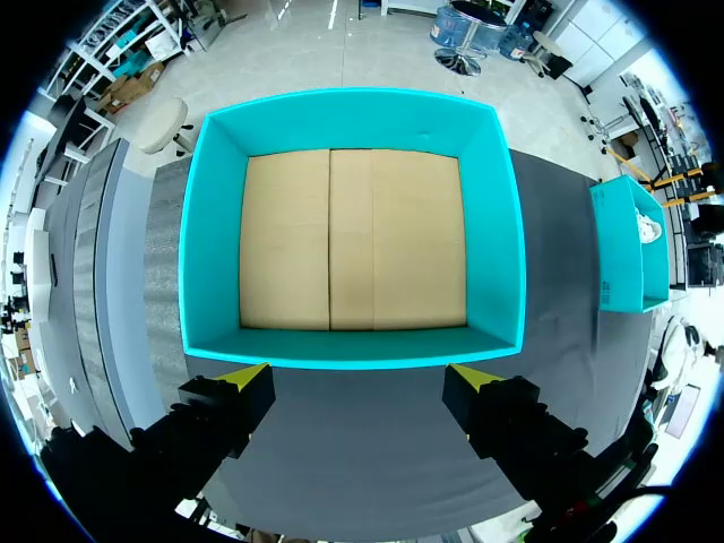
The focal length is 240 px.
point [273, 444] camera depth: 34.4 cm
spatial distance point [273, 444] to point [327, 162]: 50.1 cm
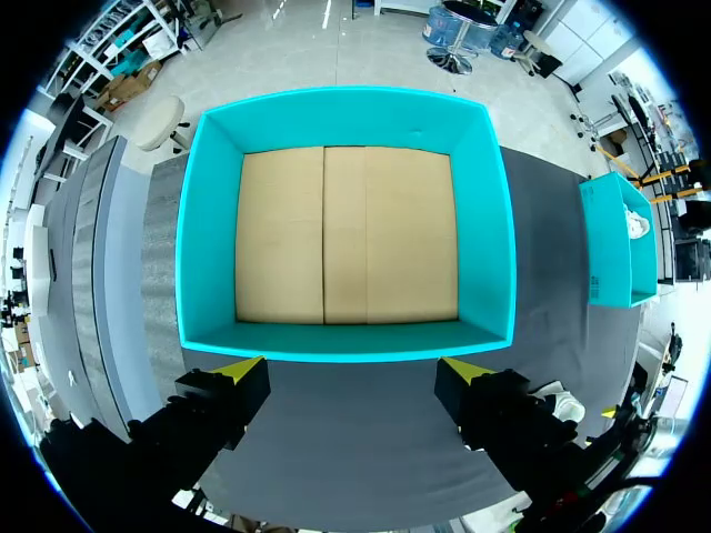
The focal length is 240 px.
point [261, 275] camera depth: 33.8 cm
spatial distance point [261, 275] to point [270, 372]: 16.0 cm
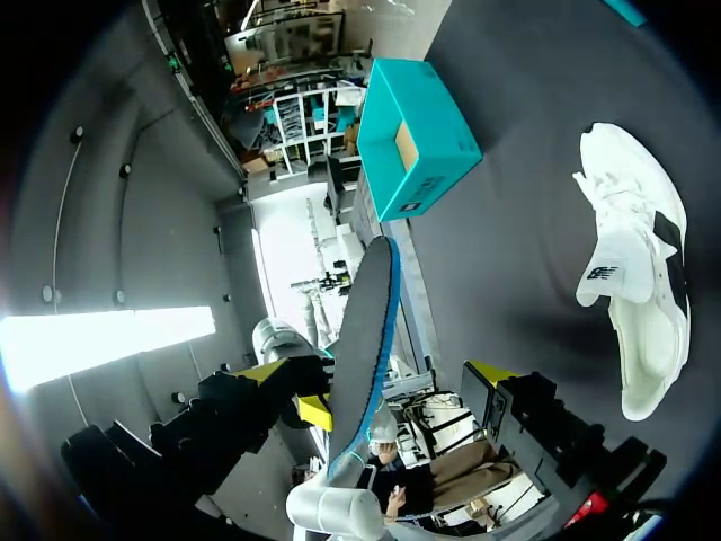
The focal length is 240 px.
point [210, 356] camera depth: 295.2 cm
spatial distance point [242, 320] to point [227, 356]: 99.7 cm
